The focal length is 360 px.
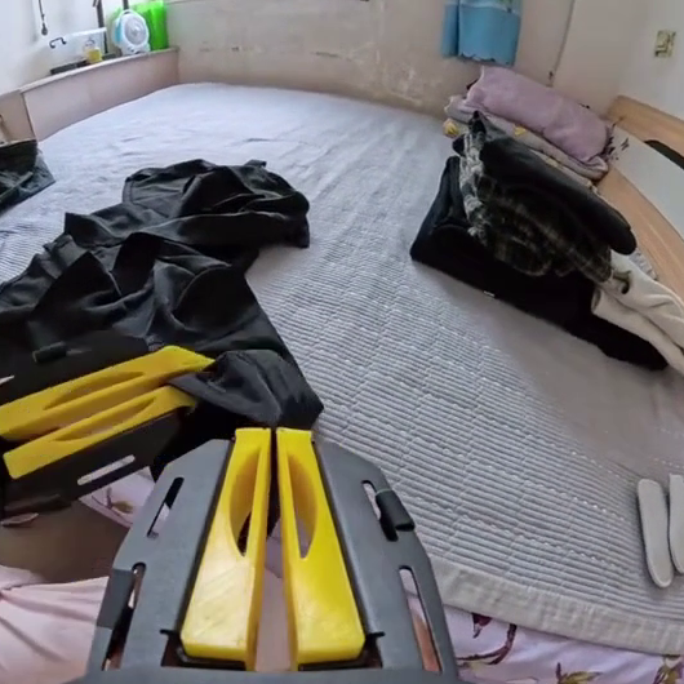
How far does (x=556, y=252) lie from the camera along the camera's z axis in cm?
60.5

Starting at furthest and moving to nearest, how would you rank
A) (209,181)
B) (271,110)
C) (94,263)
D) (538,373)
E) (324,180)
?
(271,110) > (324,180) > (209,181) > (538,373) > (94,263)

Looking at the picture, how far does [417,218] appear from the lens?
2.912 feet

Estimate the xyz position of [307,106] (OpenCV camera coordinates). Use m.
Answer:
(-0.127, -1.258, 1.744)

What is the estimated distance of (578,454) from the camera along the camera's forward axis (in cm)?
48.4

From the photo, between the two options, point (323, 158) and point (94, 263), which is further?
point (323, 158)

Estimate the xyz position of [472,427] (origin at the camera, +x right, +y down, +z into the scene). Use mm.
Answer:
(184, 110, 478)

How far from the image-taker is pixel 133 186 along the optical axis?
83.5 cm

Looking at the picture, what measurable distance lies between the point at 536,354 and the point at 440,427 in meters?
0.286

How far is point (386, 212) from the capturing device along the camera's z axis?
0.886 meters

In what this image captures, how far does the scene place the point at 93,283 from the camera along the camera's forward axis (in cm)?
47.9

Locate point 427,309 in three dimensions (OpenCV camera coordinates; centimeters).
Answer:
(15.0, -6.0, 63.5)

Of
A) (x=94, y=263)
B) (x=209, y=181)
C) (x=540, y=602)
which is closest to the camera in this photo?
(x=540, y=602)

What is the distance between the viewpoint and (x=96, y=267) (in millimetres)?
478

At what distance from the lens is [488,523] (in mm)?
384

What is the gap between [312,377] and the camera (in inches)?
18.76

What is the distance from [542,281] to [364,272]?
1.133 feet

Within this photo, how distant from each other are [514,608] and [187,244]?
0.735 meters

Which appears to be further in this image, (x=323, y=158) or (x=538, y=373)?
(x=323, y=158)

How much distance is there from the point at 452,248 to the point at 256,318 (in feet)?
1.354

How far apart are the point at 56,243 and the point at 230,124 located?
1053 mm

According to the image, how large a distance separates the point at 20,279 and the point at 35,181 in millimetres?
605
